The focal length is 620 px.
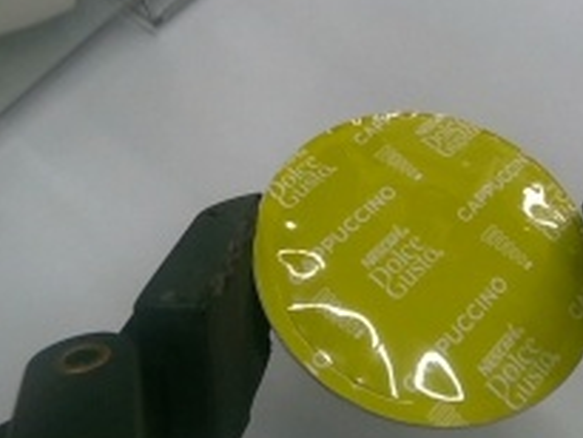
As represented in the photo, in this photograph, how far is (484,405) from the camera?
0.078 metres

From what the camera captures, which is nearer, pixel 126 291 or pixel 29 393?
pixel 29 393

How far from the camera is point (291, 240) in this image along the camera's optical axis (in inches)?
3.54

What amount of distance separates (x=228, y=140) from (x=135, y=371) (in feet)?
0.384

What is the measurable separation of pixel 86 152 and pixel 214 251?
4.29 inches

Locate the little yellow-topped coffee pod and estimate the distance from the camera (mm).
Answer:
[425,271], 86 mm

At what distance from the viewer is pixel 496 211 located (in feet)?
0.297

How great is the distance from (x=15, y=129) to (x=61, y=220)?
0.032m

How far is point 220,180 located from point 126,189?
25mm

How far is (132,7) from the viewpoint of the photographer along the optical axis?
193 millimetres

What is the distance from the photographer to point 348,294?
8.5 centimetres

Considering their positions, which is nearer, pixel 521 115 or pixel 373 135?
pixel 373 135

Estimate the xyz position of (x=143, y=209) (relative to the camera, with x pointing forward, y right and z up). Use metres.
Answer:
(0.171, -0.039, 0.003)

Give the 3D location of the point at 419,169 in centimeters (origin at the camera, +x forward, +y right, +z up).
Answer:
(9.4, 2.0, 0.8)

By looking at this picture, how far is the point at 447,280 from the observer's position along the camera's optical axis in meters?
0.086

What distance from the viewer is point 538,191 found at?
0.093 metres

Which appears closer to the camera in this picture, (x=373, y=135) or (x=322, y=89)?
(x=373, y=135)

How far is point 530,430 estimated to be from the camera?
0.472ft
